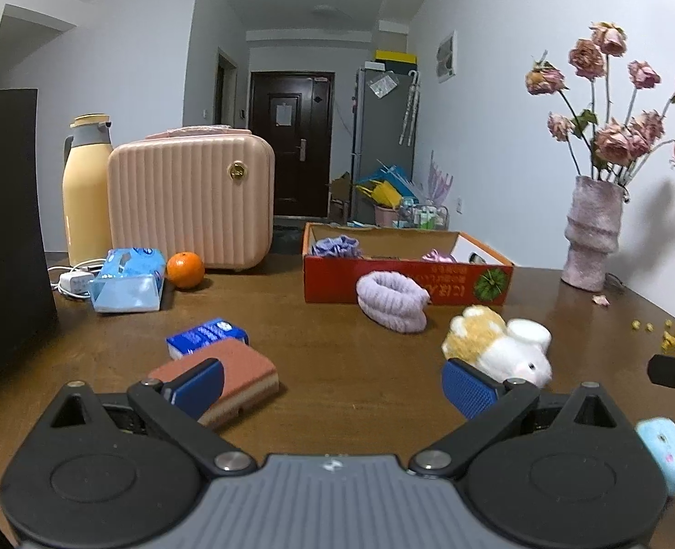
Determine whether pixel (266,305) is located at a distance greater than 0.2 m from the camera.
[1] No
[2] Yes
[2]
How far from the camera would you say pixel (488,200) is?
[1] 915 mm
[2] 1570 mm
[2]
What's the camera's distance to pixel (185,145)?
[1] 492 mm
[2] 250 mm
[1]
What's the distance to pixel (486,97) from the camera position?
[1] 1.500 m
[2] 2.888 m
[1]
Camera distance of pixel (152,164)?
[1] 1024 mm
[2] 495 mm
[2]
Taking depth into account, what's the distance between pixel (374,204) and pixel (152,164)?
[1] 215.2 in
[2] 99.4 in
[2]
